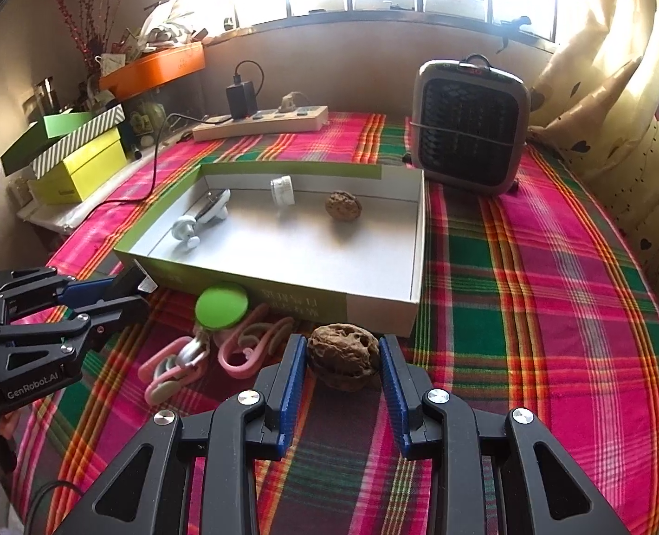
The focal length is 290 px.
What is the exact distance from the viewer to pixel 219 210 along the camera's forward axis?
0.244 metres

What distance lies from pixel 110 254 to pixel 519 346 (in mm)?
380

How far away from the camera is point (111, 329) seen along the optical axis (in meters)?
0.125

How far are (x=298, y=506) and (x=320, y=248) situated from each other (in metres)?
0.175

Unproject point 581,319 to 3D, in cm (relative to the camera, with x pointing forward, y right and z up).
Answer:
(14.9, 18.9, -3.8)

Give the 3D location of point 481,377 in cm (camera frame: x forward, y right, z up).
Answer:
(13.7, 8.6, -6.2)

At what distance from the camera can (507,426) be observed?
60mm

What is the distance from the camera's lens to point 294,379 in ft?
0.290

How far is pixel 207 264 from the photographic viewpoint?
21.7 cm

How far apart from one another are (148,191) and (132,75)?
348mm

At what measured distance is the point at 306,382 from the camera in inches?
5.81

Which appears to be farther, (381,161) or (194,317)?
(381,161)

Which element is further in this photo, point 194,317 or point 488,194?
point 488,194

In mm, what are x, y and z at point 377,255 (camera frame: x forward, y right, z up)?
(208, 35, 9)

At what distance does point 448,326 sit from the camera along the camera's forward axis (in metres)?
0.163

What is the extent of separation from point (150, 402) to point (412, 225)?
0.753 ft

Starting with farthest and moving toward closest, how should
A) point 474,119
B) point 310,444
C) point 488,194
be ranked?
point 488,194 > point 474,119 > point 310,444

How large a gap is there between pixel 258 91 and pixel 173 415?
26.52 inches

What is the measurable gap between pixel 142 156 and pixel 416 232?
572 mm

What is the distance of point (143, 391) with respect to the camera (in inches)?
5.66

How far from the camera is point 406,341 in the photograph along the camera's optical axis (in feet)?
0.524

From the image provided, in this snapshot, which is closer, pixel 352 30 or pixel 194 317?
pixel 194 317

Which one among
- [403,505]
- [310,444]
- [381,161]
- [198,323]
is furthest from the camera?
[381,161]
